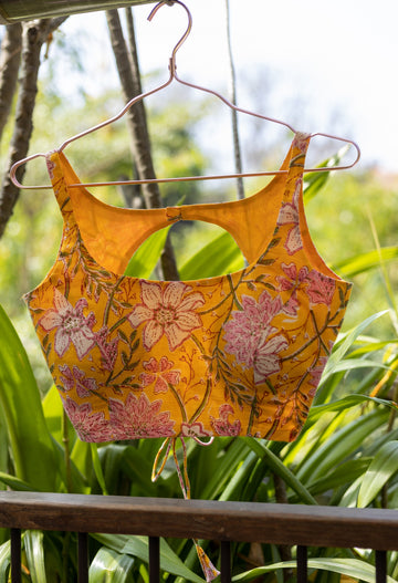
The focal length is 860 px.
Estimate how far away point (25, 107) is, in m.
1.659
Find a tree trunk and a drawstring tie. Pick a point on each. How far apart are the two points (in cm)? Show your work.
Tree trunk: pixel (137, 125), depth: about 177.4 cm
Drawstring tie: pixel (185, 489), depth: about 116.2 cm
Difference across the image: about 61.8 cm
Depth difference = 177.4 - 116.2 = 61.2 cm
Total distance = sqrt(difference across the image^2 + depth difference^2) = sqrt(61.8^2 + 61.2^2) = 87.0 cm
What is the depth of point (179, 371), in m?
1.167
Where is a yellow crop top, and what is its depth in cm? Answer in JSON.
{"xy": [187, 323], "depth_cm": 116.2}
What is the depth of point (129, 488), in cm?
164.0
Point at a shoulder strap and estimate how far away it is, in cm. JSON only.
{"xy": [294, 198], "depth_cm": 112.0}
